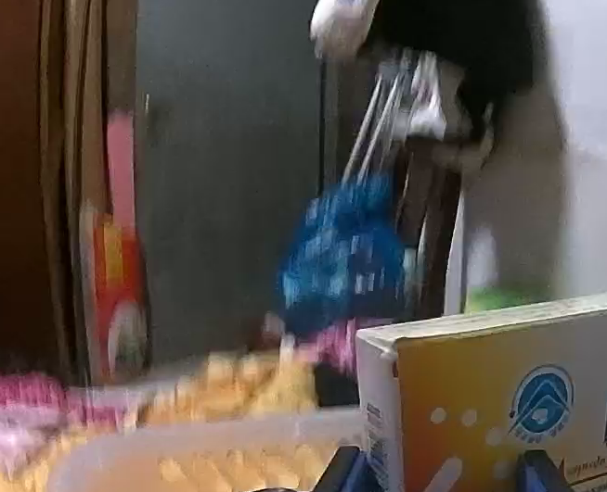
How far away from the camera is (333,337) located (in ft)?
4.563

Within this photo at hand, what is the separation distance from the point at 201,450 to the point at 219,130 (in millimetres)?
2466

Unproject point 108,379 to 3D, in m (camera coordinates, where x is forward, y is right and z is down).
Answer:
(2.512, -0.749, 0.483)

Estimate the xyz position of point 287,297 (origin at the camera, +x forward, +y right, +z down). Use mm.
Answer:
(1591, -38, 118)

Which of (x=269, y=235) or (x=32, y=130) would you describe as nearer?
(x=32, y=130)

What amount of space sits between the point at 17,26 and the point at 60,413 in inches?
59.43

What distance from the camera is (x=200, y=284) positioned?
275.9cm

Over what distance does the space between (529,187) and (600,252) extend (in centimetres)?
26.0

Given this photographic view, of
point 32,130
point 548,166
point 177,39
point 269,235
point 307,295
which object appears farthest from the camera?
point 269,235

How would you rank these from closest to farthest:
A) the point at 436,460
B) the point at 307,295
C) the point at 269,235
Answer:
the point at 436,460 < the point at 307,295 < the point at 269,235

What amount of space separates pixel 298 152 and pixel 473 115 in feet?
4.755

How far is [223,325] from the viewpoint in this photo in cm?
280.7

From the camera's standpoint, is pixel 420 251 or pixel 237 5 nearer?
pixel 420 251

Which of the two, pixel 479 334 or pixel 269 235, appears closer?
pixel 479 334

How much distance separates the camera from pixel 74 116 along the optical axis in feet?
8.261

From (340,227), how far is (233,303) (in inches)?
45.04

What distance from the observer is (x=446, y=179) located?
1672mm

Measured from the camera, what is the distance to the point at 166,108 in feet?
8.564

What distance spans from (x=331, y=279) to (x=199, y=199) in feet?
4.026

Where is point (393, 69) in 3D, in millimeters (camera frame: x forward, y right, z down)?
(1939, 244, -511)

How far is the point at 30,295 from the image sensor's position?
2.285 metres

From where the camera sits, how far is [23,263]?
7.425 feet

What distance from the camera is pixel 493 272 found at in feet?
5.121
